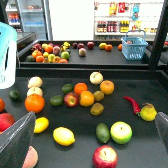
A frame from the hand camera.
The width across the lemon @ (x=63, y=136) works out to 8.6 cm.
From where the picture was taken, the shelf @ (x=167, y=104) is about 76.2 cm away.
Edge to edge, the avocado @ (x=102, y=132) spans 5.6 cm.
The distance from the camera to the red chili @ (x=135, y=105) is 73.1 cm.
